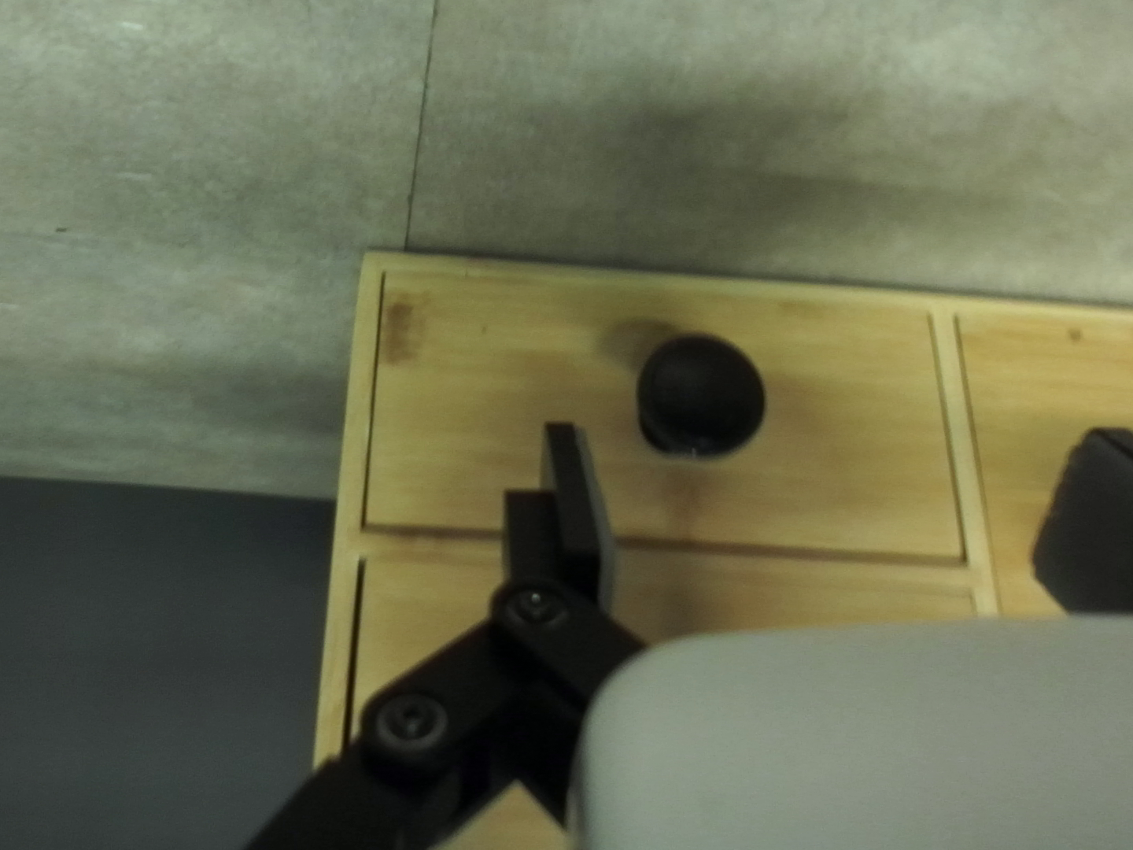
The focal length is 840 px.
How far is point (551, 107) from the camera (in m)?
0.179
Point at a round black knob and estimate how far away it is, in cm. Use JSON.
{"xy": [701, 400], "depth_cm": 19.8}
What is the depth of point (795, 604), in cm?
20.7
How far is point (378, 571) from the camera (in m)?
0.201
